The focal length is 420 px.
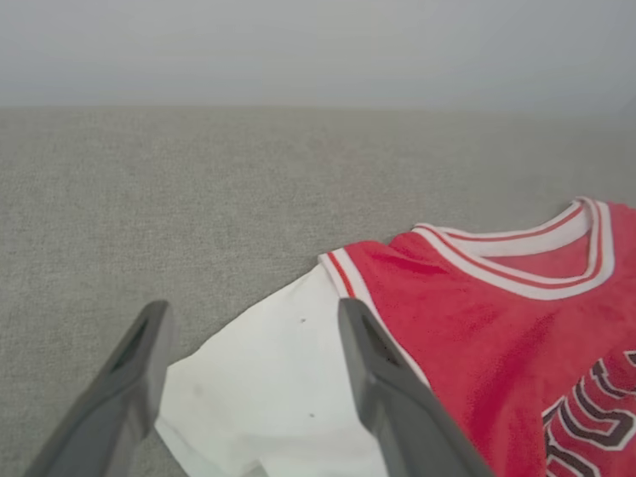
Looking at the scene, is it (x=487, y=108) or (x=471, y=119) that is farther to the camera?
(x=487, y=108)

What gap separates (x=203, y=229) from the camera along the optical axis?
264mm

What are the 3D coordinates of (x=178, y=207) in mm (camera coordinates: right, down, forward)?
(-94, -21, 273)

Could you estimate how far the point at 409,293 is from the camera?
25.1cm

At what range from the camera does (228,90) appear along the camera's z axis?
1.611 ft

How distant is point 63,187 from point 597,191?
42.0cm

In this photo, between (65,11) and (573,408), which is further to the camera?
(65,11)

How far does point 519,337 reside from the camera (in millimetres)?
248

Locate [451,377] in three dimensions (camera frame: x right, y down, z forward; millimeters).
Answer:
(68, 72, 225)

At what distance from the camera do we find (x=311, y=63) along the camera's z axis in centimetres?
49.7

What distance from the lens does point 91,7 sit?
0.38m

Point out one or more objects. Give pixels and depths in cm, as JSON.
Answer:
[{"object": "garment", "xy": [525, 330], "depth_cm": 25.3}]

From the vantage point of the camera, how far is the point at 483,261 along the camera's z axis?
0.920 ft

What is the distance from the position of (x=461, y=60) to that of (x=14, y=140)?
1.678ft

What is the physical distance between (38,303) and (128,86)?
0.32m

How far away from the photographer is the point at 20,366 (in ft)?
0.62

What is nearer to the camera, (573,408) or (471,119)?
(573,408)

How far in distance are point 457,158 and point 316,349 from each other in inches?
8.89
